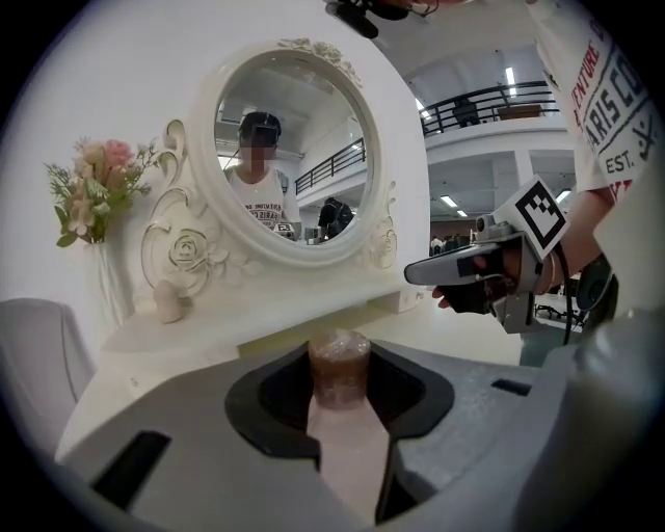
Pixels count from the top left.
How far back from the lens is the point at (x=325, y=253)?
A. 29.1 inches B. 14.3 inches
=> B
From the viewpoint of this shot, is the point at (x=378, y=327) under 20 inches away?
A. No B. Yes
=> B
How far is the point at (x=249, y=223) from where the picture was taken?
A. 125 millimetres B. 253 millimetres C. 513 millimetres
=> B
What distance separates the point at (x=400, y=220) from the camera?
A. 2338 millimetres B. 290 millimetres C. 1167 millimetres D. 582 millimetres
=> D
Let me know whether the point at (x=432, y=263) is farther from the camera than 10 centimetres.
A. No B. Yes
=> B
